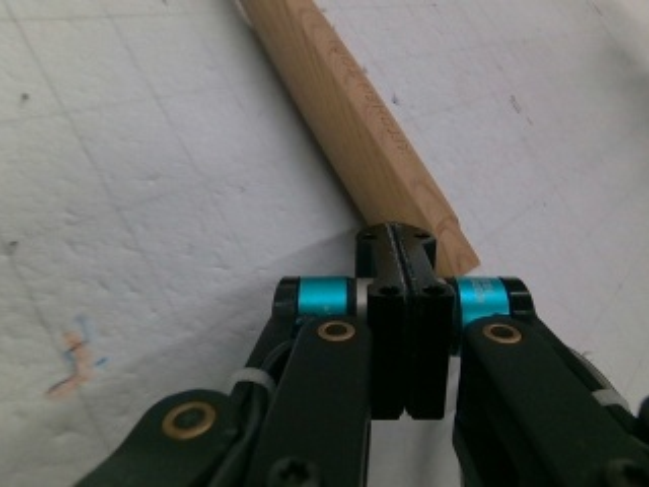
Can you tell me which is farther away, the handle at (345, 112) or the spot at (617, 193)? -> The spot at (617, 193).
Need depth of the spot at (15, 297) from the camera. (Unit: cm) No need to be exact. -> Approx. 8 cm.
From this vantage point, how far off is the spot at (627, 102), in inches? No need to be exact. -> Approx. 11 in.
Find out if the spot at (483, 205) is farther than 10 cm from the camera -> Yes.
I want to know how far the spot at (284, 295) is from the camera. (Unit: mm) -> Approx. 77 mm.
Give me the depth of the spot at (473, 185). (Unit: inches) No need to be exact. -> Approx. 6 in.
